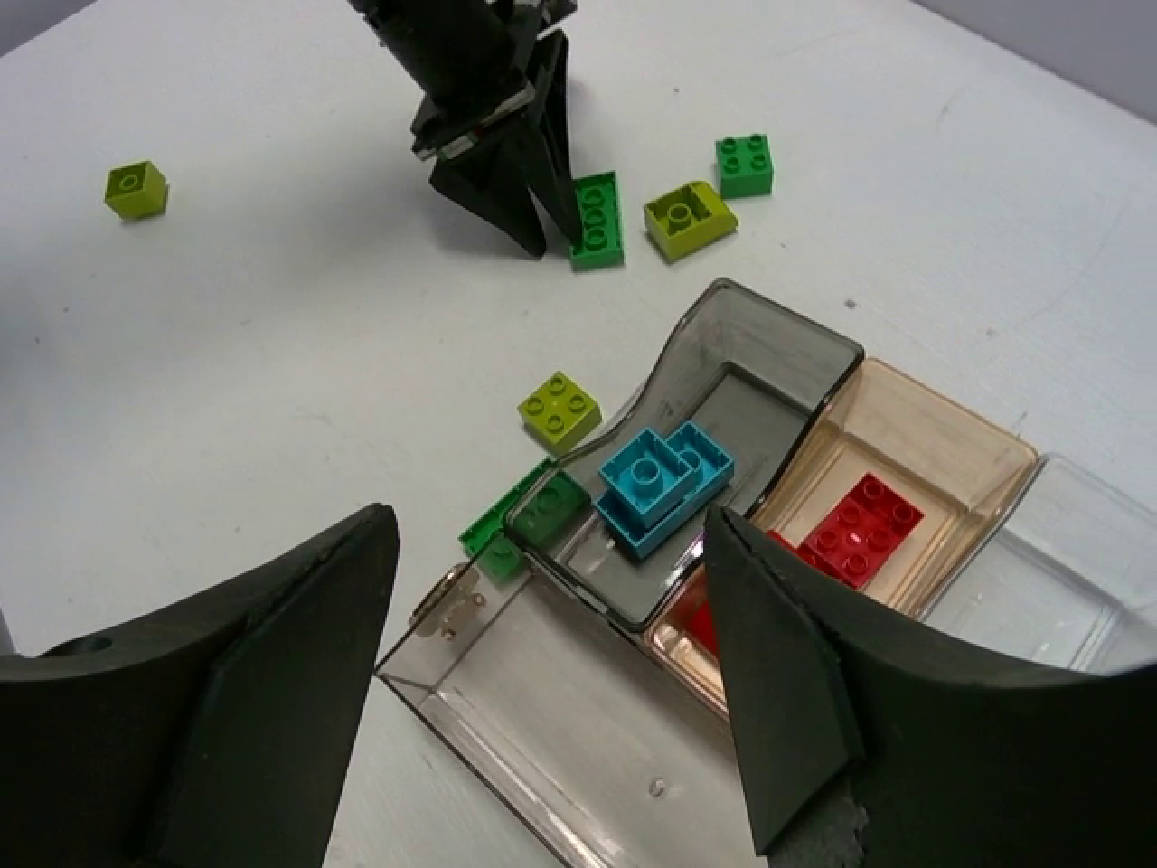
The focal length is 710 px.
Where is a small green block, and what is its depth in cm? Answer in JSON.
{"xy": [134, 190], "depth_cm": 50.2}
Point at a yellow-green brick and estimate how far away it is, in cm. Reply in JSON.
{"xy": [689, 217], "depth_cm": 41.7}
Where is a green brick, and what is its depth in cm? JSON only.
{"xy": [601, 252], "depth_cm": 42.5}
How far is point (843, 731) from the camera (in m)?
0.07
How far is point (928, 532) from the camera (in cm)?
33.8
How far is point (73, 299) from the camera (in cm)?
49.5
